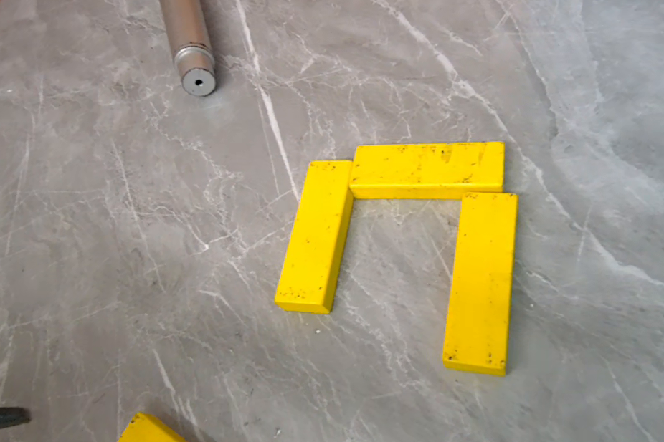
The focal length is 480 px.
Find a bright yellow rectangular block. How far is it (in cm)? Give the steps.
Pixel: (307, 280)
Edges: (301, 311), (332, 161)
Apparent size = sqrt((332 - 301)^2 + (311 - 161)^2) = 153 px
Physical size ≈ 9.1 cm
Distance from the camera = focal length * physical size / apparent size = 480 * 9.1 / 153 = 28.5 cm
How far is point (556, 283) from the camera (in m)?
0.250
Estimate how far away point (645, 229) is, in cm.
25.1
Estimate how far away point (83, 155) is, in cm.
38.6
